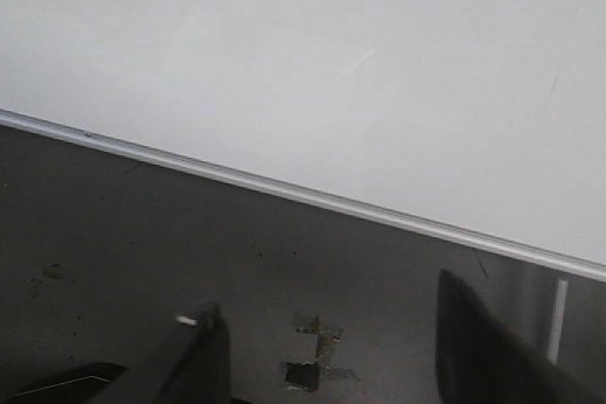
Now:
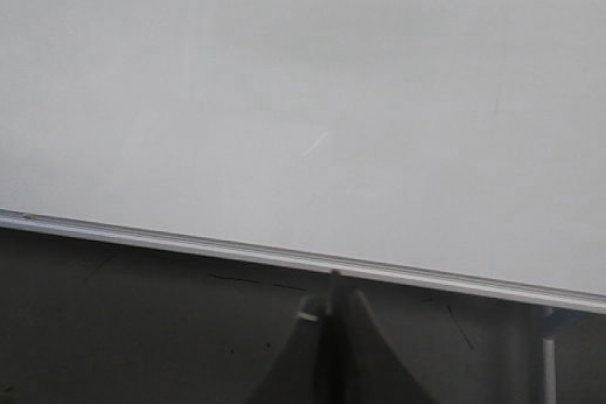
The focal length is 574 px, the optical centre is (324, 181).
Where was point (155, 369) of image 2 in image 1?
[189, 263]
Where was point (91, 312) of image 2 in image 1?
[132, 204]
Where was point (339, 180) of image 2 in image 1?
[386, 138]
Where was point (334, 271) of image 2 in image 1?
[370, 218]
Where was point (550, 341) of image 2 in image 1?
[565, 282]
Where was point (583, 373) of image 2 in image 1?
[592, 313]
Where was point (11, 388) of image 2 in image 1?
[57, 264]
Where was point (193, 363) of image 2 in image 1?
[224, 261]
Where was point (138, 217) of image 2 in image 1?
[191, 148]
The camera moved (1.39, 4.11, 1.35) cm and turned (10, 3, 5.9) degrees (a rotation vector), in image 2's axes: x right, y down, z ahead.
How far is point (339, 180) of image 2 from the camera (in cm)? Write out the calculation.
In image 1: (386, 138)
Lens distortion: small
Corrected for the turn = (386, 138) rotated by (-10, -3, -5.9) degrees = (356, 234)
Shift in y = 234 - 180 = 54 px
Pixels from centre = 234 - 181 = 53 px
Depth = (focal length * move down - pixels from centre * move ahead) / shift = (574 * 4.11 - 53 * 1.35) / 54 = (2359.14 - 71.55) / 54 = 2287.59 / 54 = 42.4 cm
